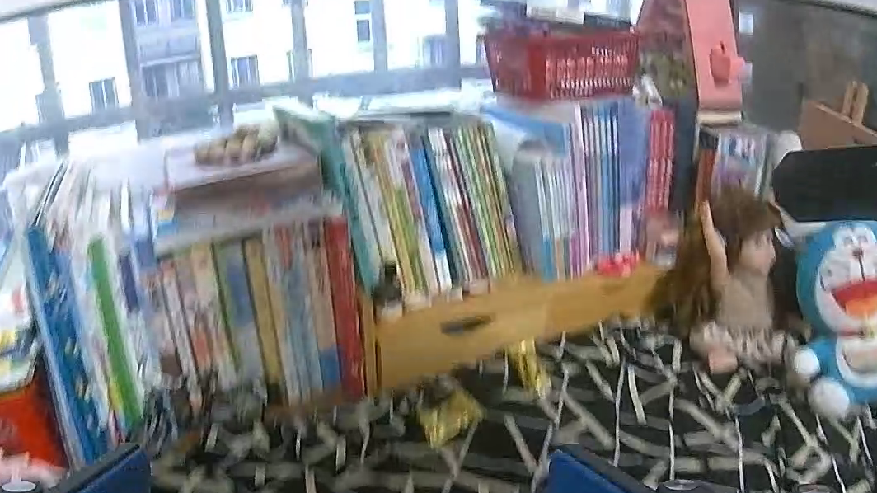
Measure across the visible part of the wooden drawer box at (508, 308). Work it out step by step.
Real span ≈ 7.4 cm
Opposite edges: (502, 287), (518, 342)
Span in pixels = √((518 − 502)² + (342 − 287)²) = 57 px
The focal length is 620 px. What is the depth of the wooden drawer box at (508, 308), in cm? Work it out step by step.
Distance from the camera = focal length × real span ÷ span in pixels = 620 × 7.4 ÷ 57 = 80.5 cm
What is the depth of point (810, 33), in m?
0.68
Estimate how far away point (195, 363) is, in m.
0.68
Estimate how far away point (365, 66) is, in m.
0.88
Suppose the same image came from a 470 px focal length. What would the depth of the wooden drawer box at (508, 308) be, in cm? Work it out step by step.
Distance from the camera = focal length × real span ÷ span in pixels = 470 × 7.4 ÷ 57 = 61.0 cm
